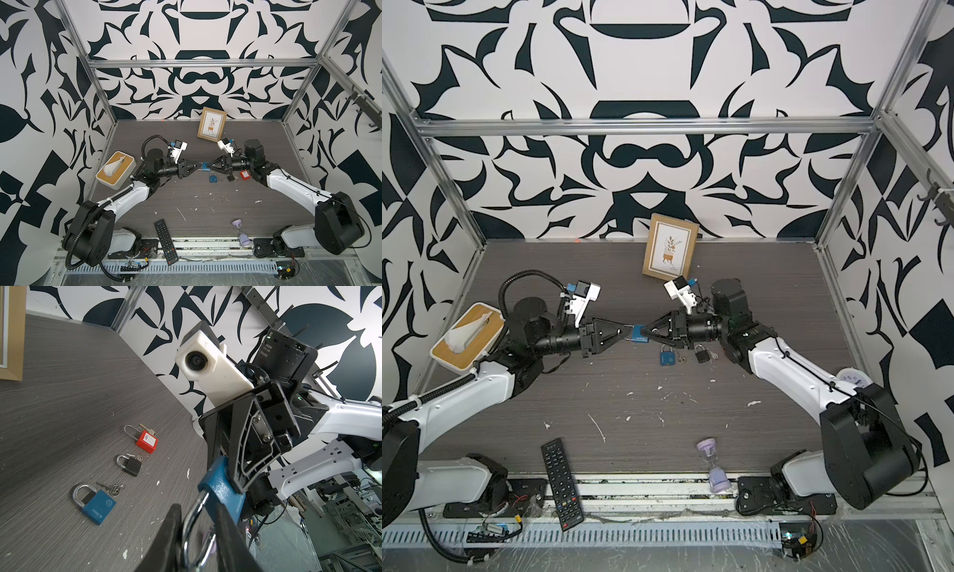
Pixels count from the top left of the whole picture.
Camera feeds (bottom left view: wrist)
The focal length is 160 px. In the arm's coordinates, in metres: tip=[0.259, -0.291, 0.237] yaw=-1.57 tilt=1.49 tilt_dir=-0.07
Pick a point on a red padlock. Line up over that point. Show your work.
Red padlock: pixel (147, 442)
Spot straight below the gripper: (195, 515)
Offset right in the image ~ 0.013 m (measured in the arm's xy plane; from this camera angle, the point appears left of the landing spot)
Offset up in the image ~ 0.253 m
Image right, in the arm's axes = (cos(yaw), sin(yaw)) = (cos(-1.57), sin(-1.57)) = (0.001, -1.000)
Image up, in the arm's axes = (-sin(yaw), cos(yaw)) = (1.000, 0.001)
Move = offset right * image right + offset up * image up = 0.013 * (0.001, -1.000) + 0.253 * (1.000, 0.001) = (0.253, -0.013) m
Goal = tip + move = (0.259, -0.291) + (0.253, -0.013) = (0.512, -0.304) m
Distance to move = sqrt(0.253**2 + (-0.013)**2) = 0.253 m
Lined up before the move (within 0.02 m)? 0.253 >= 0.02, so no
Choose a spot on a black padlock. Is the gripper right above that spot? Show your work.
Black padlock: pixel (132, 466)
Spot straight below the gripper: (195, 515)
Offset right in the image ~ 0.003 m
Offset up in the image ~ 0.183 m
Image right, in the arm's axes = (cos(yaw), sin(yaw)) = (cos(-1.57), sin(-1.57)) = (0.001, -1.000)
Image up, in the arm's axes = (-sin(yaw), cos(yaw)) = (1.000, 0.001)
Move = offset right * image right + offset up * image up = 0.003 * (0.001, -1.000) + 0.183 * (1.000, 0.001) = (0.183, -0.003) m
Goal = tip + move = (0.259, -0.291) + (0.183, -0.003) = (0.442, -0.294) m
Distance to move = sqrt(0.183**2 + (-0.003)**2) = 0.183 m
Lined up (within 0.02 m)? 0.183 >= 0.02, so no
